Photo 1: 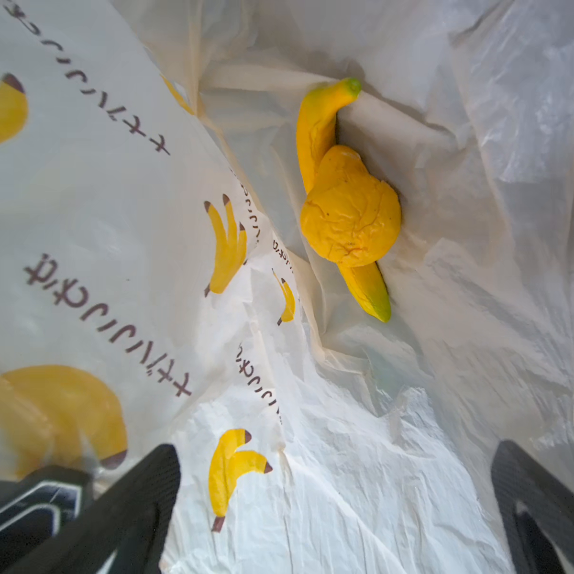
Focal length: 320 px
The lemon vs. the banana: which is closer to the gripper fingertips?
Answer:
lemon
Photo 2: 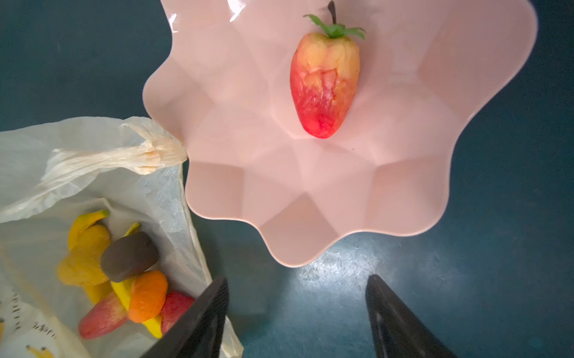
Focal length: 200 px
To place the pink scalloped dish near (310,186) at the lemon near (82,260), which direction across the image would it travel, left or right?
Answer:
left
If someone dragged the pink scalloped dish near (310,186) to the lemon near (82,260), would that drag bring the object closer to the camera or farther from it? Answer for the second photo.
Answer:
farther
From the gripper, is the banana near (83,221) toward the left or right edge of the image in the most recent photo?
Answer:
left
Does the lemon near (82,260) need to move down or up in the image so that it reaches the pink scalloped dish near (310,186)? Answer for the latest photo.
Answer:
up
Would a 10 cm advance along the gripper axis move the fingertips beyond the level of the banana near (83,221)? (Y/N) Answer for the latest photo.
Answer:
N.
